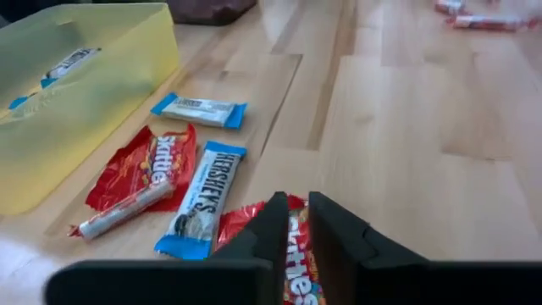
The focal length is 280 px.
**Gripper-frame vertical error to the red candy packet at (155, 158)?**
You'd move 21 millimetres down.

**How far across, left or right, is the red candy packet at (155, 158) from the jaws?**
Probably 104 millimetres left.

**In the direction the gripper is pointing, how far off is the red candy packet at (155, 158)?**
Approx. 105 millimetres.

